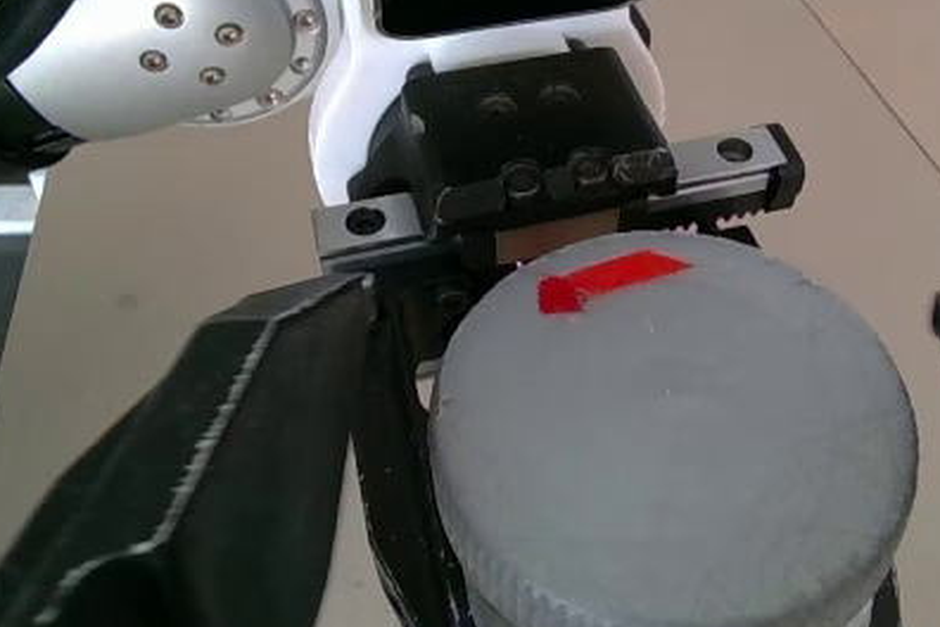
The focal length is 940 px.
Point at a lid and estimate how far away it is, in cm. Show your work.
Location: (670, 421)
Edges: (448, 534), (914, 430)
Span in the image = √((914 − 448)² + (534 − 430)²) = 477 px
Physical span ≈ 4.6 cm
Depth = focal length × physical span / span in the image = 940 × 4.6 / 477 = 9.1 cm
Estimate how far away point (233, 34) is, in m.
0.201
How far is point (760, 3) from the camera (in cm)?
55.5
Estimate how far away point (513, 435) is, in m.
0.090
